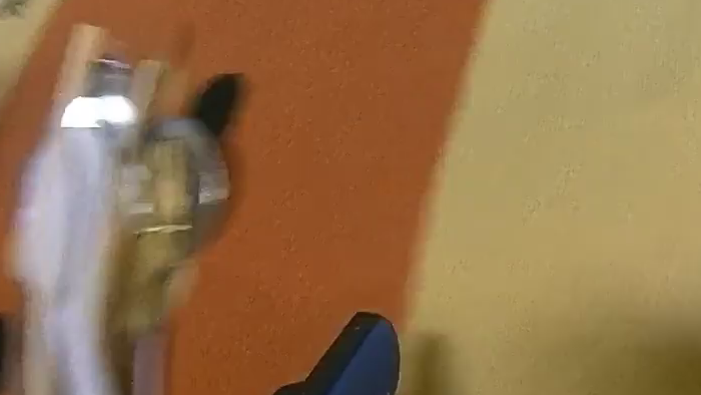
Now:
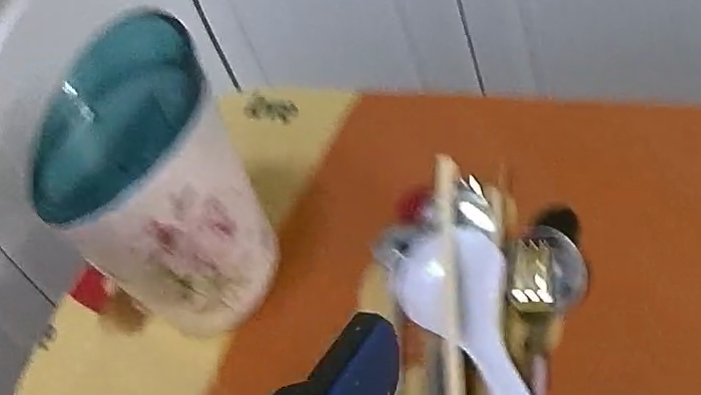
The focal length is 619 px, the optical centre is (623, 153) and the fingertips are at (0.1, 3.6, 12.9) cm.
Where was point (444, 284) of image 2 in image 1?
[48, 217]
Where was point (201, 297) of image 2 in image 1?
out of view
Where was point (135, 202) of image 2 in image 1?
out of view
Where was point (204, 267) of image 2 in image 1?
out of view
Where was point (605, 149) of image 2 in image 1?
out of view
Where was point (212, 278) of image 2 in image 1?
out of view
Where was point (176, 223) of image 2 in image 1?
out of view
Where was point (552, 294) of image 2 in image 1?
[176, 223]
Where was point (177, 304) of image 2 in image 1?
out of view
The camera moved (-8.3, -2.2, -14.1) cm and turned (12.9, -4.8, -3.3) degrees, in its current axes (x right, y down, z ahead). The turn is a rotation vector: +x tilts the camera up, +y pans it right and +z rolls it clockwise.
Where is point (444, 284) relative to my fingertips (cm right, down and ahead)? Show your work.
Same point in image 1: (48, 217)
Lens distortion: too large to triangulate
Depth ≈ 27.3 cm
Right of the camera ≈ -8.3 cm
Down from the camera ≈ 6.1 cm
From the fingertips = (right, down, depth) − fingertips = (-8.3, 6.1, 27.3) − (0.1, 3.6, 12.9) = (-8.4, 2.5, 14.4) cm
If I closed now, would that point be between the fingertips? no
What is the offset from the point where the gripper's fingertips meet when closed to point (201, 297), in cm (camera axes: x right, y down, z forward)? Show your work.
Same point in image 1: out of view, so can't triangulate
Depth ≈ 26.0 cm
Right of the camera ≈ -21.9 cm
Down from the camera ≈ 7.4 cm
From the fingertips = (right, down, depth) − fingertips = (-21.9, 7.4, 26.0) − (0.1, 3.6, 12.9) = (-22.0, 3.8, 13.1) cm
If I closed now, would that point be between the fingertips? no
